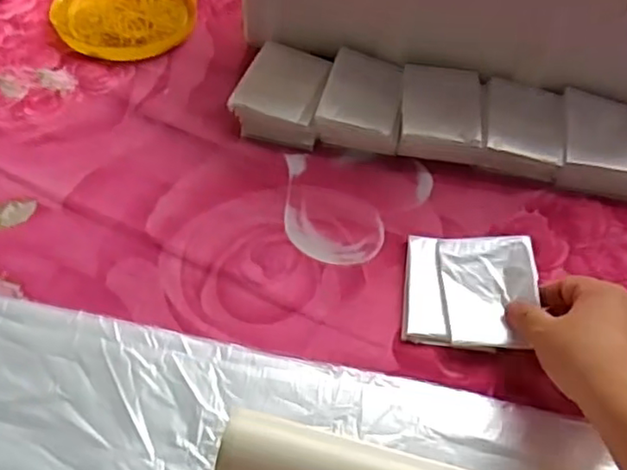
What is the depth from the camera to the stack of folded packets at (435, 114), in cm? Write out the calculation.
Edges: (440, 67), (440, 160)
Physical size parallel to the image plane ≈ 7.8 cm
Apparent size = 160 - 67 = 93 px
Focal length ≈ 640 px
Distance from the camera = focal length × physical size / apparent size = 640 × 7.8 / 93 = 53.7 cm
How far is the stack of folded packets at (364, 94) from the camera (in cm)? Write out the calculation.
Edges: (372, 57), (351, 148)
Physical size parallel to the image plane ≈ 8.0 cm
Apparent size = √((372 - 351)² + (148 - 57)²) = 93 px
Distance from the camera = focal length × physical size / apparent size = 640 × 8.0 / 93 = 55.1 cm
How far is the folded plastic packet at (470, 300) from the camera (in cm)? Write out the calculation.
Edges: (404, 293), (539, 293)
Physical size parallel to the image plane ≈ 9.2 cm
Apparent size = 539 - 404 = 135 px
Distance from the camera = focal length × physical size / apparent size = 640 × 9.2 / 135 = 43.6 cm
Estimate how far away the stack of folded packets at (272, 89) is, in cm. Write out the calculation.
Edges: (288, 46), (267, 141)
Physical size parallel to the image plane ≈ 8.3 cm
Apparent size = √((288 - 267)² + (141 - 46)²) = 97 px
Distance from the camera = focal length × physical size / apparent size = 640 × 8.3 / 97 = 54.8 cm
